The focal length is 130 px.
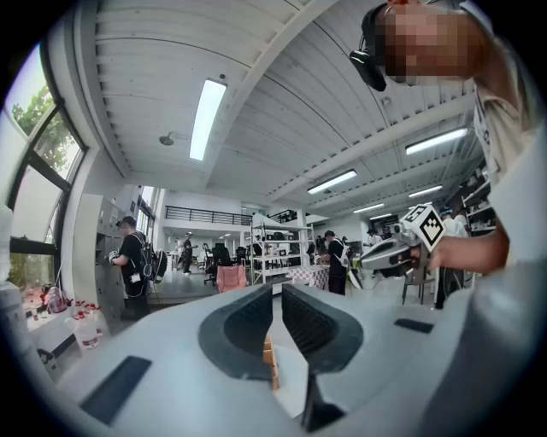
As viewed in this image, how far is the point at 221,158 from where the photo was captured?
7.112ft

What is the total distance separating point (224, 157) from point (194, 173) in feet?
3.08

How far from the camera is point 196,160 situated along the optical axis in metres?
2.12

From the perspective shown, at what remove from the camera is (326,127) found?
1.58m

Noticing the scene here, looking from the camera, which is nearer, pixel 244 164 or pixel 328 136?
pixel 328 136

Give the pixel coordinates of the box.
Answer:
[268,358]

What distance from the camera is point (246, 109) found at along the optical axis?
1.29 meters

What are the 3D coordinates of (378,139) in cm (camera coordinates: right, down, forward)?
(164.4, -127.7, 149.4)

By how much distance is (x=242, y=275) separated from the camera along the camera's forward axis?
2.75m

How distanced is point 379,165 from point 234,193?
3682 millimetres

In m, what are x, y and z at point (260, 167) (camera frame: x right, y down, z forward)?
(-0.286, -1.097, 2.557)

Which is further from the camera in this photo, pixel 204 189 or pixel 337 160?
pixel 204 189

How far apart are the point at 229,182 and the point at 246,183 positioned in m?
0.43

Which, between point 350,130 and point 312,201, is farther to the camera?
point 312,201

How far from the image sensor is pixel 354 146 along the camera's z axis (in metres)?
1.85

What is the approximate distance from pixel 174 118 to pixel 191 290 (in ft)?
10.94

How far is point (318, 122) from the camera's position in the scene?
4.925ft

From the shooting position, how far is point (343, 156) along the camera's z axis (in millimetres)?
2038
